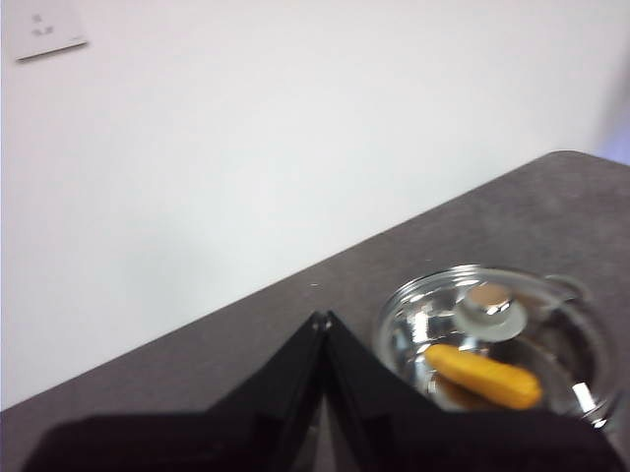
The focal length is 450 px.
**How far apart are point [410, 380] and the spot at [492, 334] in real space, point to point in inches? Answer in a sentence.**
The actual distance between point [410, 380] and the spot at [492, 334] is close to 5.7 in.

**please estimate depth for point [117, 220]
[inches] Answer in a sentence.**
The estimated depth of point [117, 220] from the camera is 26.4 in.

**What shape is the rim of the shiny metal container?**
Round

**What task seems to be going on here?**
The gripper seems to be putting things into a metal pot or taking them out of it.

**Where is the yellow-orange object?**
The yellow-orange object is inside the shiny metal container.

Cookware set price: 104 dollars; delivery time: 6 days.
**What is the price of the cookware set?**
The cookware set costs 104 dollars.

